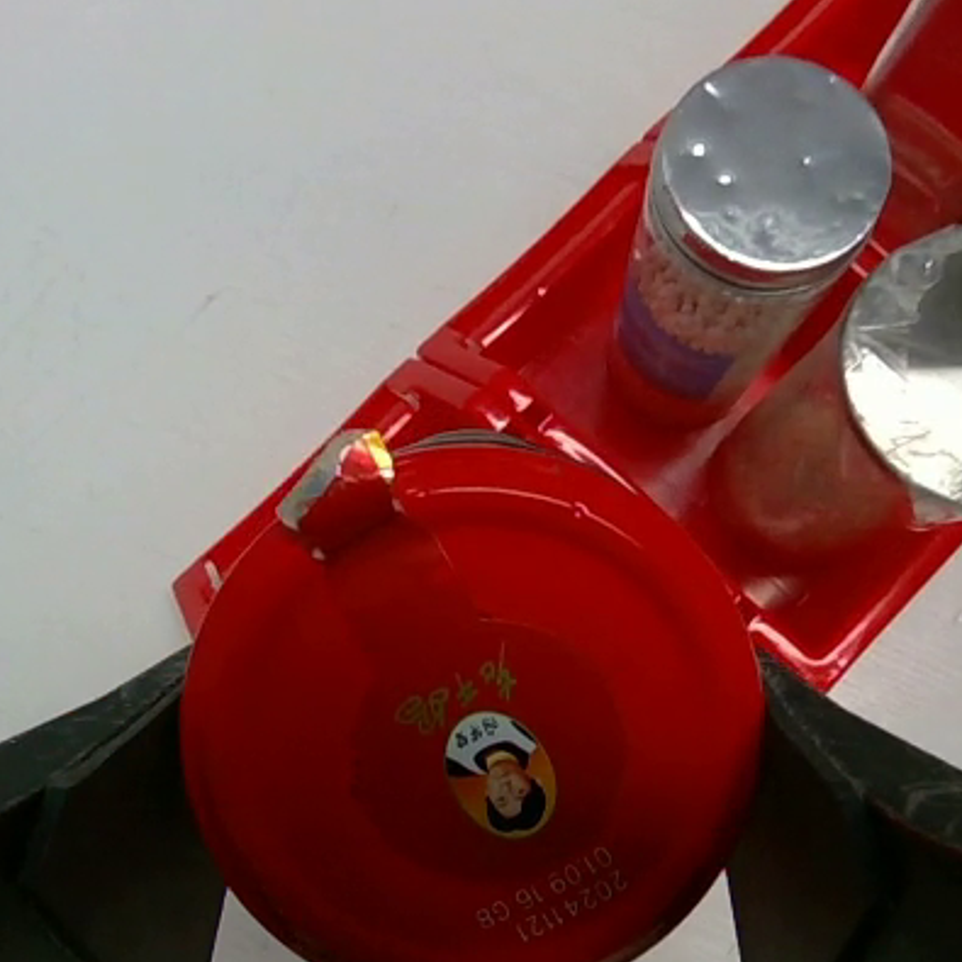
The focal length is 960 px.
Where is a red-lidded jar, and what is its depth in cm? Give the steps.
Location: (473, 695)
Edges: (216, 597), (726, 852)
Size in pixels = √((726 - 216)² + (852 - 597)²) = 570 px
Real size ≈ 6.5 cm
Depth = focal length × real size / size in pixels = 960 × 6.5 / 570 = 10.9 cm
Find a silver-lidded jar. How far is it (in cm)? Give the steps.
Location: (770, 169)
Edges: (651, 167), (814, 302)
Size in pixels = √((814 - 651)² + (302 - 167)²) = 212 px
Real size ≈ 5.5 cm
Depth = focal length × real size / size in pixels = 960 × 5.5 / 212 = 24.9 cm
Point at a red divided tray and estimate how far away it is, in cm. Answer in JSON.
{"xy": [527, 334], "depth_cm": 35.1}
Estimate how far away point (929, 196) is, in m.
0.31
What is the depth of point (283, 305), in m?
0.38
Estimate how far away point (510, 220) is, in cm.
38.5
